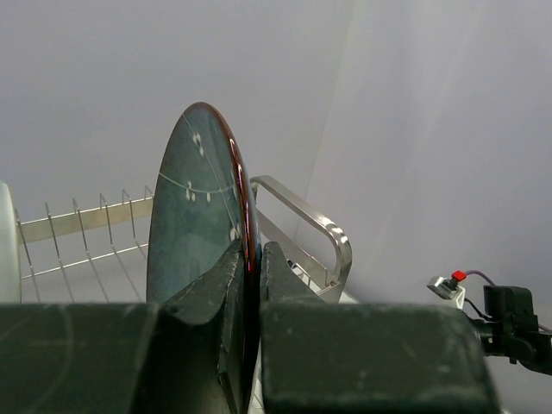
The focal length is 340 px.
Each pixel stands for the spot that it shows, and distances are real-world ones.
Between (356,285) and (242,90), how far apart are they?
1.952ft

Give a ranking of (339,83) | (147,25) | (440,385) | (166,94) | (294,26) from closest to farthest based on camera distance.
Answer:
(440,385), (147,25), (166,94), (294,26), (339,83)

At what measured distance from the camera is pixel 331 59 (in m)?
0.76

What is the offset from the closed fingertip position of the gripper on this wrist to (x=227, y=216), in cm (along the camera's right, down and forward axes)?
(-1.8, -1.3, 3.7)

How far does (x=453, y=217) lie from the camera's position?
2.301 ft

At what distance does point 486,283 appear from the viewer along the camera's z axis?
69.0cm

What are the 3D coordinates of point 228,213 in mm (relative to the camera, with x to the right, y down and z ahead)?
(-22, 2, 185)

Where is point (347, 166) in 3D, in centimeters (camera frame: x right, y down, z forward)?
(19.5, -10.9, 85.0)

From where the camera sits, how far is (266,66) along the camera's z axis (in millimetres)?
655

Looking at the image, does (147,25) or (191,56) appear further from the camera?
(191,56)

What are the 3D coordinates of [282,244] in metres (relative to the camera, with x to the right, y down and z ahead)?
(0.018, 0.047, 0.463)

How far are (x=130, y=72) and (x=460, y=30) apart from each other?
0.57m

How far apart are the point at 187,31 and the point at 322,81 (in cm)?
35.4

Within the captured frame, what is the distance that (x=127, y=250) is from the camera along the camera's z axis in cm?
62.0

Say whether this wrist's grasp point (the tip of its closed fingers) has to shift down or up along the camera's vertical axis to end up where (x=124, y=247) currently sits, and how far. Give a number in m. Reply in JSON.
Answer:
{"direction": "down", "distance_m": 0.053}

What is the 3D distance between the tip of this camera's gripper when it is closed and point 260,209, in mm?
704

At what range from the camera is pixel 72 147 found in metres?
0.48

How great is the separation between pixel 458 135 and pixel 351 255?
1.387 ft

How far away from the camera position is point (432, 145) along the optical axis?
69.1 centimetres

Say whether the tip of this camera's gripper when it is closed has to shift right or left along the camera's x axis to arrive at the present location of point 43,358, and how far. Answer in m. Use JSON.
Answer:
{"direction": "left", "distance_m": 0.016}

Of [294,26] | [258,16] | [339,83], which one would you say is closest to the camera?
[258,16]

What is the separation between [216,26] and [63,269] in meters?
0.48

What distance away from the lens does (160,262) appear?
26.5 cm

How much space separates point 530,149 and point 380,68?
0.33 meters

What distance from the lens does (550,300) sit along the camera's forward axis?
61.9 cm

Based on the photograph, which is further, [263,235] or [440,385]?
[263,235]
